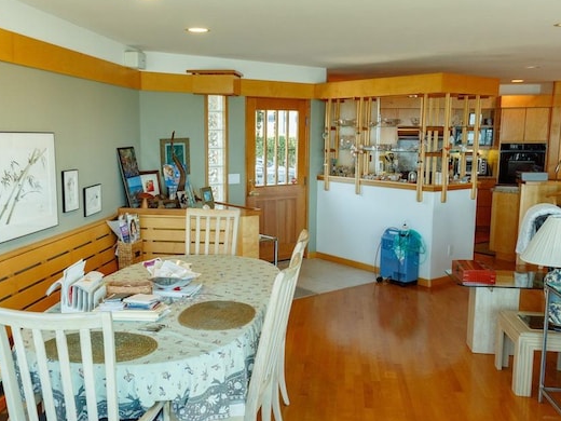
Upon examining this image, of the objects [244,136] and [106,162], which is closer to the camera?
[106,162]

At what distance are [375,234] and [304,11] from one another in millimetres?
3505

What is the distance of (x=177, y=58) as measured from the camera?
580 cm

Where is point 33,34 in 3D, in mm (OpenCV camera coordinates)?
(-1599, -1144, 3589)

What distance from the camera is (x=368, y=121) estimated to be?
6505mm

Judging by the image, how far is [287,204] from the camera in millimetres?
6975

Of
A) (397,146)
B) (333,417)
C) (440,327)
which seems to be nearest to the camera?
(333,417)

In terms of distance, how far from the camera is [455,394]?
3.49 metres

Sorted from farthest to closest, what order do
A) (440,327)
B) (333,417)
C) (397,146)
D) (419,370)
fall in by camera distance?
(397,146), (440,327), (419,370), (333,417)

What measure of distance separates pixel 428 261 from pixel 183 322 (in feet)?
13.3

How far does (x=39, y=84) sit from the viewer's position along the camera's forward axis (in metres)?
3.64

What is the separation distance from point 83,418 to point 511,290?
123 inches

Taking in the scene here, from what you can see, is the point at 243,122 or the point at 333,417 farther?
the point at 243,122

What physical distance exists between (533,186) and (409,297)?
2385mm

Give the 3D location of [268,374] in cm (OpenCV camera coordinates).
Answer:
(-6, 77, 257)

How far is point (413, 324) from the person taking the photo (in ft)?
15.8

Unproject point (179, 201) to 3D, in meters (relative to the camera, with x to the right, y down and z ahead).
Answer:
(-1.03, -0.09, 5.61)

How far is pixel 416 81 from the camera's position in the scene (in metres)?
5.77

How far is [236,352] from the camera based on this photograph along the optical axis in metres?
2.25

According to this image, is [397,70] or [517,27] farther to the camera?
[397,70]

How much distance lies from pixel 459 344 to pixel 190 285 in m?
2.45

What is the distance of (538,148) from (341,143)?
3.86 meters

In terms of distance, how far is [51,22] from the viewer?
3809mm
